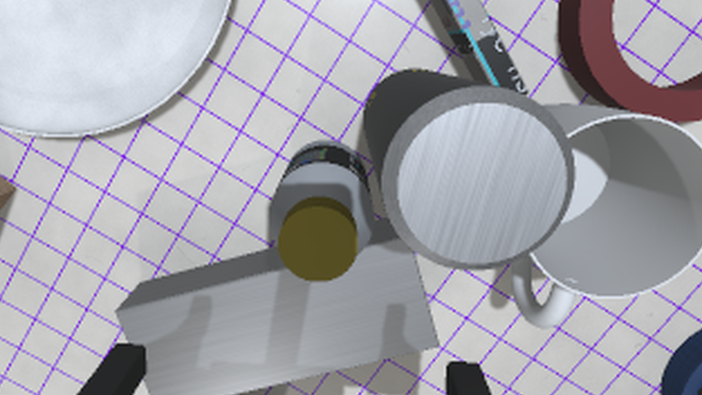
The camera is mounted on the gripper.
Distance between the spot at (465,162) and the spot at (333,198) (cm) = 7.2
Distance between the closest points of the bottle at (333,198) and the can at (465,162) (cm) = 0.8
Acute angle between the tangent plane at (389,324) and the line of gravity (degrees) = 90
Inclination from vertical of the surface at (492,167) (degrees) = 90
